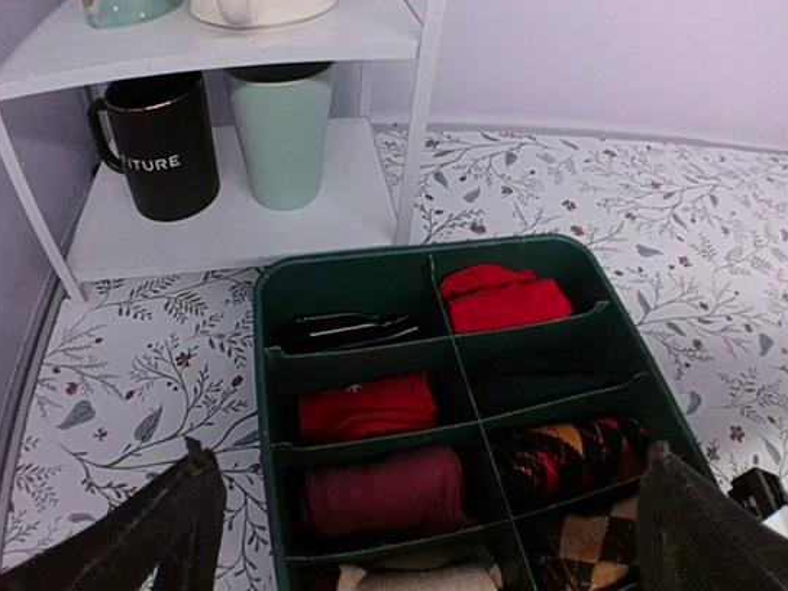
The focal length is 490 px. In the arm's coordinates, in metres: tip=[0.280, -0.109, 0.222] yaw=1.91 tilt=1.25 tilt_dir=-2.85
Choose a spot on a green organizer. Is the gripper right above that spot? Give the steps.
Green organizer: pixel (391, 280)
Spot straight below the gripper: (383, 575)
Offset right in the image ≈ -0.004 m
Offset up in the image ≈ 0.186 m
Image right, in the arm's axes = (cos(yaw), sin(yaw)) = (cos(1.91), sin(1.91)) = (-0.333, 0.943)
Image up, in the arm's axes = (-sin(yaw), cos(yaw)) = (-0.943, -0.333)
Move = offset right × image right + offset up × image up = -0.004 × (-0.333, 0.943) + 0.186 × (-0.943, -0.333) = (-0.174, -0.066) m
Target = tip + move = (0.280, -0.109) + (-0.174, -0.066) = (0.106, -0.175) m
Distance to move = √((-0.174)² + (-0.066)²) = 0.186 m
Lined up (within 0.02 m)? 0.186 ≥ 0.02, so no
